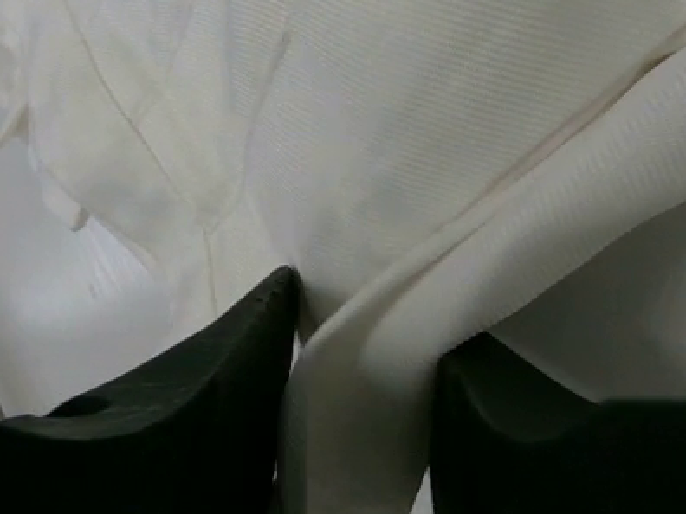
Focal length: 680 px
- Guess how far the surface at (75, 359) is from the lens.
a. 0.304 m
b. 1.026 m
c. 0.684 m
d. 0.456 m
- a. 0.304 m
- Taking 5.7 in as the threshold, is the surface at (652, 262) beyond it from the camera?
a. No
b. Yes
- a. No
